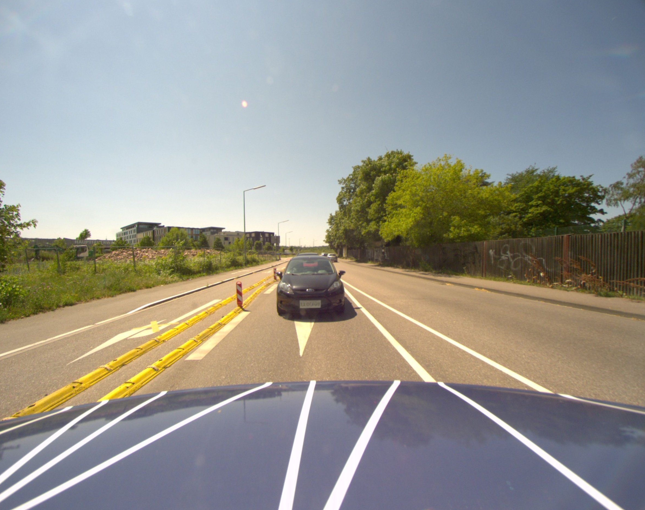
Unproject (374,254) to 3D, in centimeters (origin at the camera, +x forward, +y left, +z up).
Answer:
(3248, -668, 1)

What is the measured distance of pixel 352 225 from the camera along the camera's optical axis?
91.7ft

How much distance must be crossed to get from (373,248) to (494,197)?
51.1 feet

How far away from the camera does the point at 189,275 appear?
617 inches

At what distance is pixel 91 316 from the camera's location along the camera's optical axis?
655cm

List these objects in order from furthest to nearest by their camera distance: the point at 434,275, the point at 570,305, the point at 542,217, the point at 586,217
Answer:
the point at 542,217
the point at 586,217
the point at 434,275
the point at 570,305

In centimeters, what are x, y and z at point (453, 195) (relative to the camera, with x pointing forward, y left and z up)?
(1682, -861, 396)

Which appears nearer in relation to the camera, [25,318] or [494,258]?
[25,318]

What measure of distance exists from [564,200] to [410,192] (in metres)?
48.8

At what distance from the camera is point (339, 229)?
134 ft

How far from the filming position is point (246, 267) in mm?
26291

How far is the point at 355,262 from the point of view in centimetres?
3630

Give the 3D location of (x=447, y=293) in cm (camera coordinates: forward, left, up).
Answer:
(1033, -508, -159)

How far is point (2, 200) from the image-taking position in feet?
35.4

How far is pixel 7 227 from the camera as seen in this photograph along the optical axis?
35.2ft

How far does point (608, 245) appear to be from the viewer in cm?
857

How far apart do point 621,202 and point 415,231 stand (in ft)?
214

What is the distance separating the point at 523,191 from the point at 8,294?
73.0 m

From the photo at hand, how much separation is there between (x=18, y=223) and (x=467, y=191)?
25.8 m

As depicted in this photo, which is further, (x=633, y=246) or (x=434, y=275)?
(x=434, y=275)

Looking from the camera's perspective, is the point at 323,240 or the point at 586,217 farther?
the point at 323,240

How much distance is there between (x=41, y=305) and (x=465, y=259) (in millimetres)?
18556

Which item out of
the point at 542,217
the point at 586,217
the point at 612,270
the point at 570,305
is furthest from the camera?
the point at 542,217
